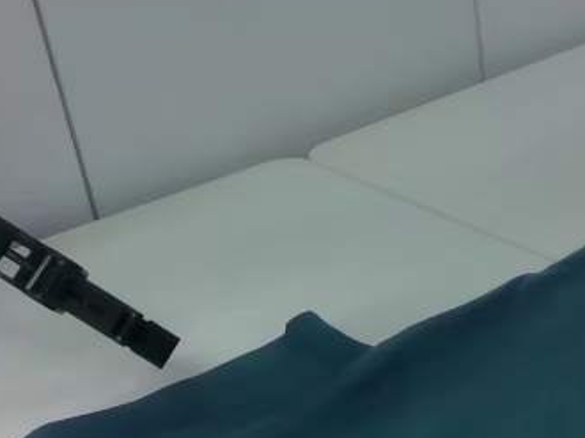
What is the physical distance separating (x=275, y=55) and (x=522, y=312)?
40.4cm

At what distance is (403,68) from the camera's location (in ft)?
3.206

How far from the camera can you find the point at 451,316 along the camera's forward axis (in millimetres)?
586

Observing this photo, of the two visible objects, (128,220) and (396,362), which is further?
(128,220)

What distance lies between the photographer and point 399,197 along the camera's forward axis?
79.0cm

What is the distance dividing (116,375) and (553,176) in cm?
34.5

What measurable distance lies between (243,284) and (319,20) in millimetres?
313

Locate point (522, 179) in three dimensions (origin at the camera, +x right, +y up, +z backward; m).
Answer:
(0.165, 0.028, -0.775)

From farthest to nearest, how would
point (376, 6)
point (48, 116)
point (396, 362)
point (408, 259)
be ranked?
point (376, 6) → point (48, 116) → point (408, 259) → point (396, 362)

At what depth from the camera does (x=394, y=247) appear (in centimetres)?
71.1

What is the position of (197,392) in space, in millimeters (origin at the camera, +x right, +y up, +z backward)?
(-51, -93, -574)

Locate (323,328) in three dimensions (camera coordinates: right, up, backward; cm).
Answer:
(1.8, -6.3, -61.3)

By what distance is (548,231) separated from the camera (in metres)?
0.683

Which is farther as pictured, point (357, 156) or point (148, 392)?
point (357, 156)

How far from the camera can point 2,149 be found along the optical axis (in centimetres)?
82.4

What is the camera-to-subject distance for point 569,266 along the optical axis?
0.623 metres

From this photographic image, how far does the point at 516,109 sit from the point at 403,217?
0.227m

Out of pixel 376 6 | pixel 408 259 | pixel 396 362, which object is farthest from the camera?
pixel 376 6

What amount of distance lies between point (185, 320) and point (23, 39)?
0.901 ft

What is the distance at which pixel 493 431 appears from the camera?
1.599 ft

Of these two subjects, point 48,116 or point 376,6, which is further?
point 376,6

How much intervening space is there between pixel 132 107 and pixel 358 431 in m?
0.442

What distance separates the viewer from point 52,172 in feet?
2.781
